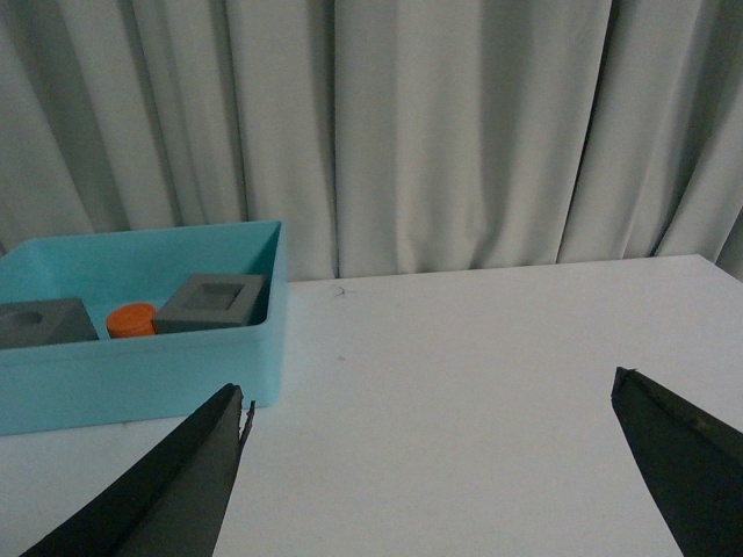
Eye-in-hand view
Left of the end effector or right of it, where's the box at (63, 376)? Hmm, left.
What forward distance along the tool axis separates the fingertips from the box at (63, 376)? Approx. 8.9 in.
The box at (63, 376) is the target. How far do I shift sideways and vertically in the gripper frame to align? Go 10.8 in left and 7.8 in down.
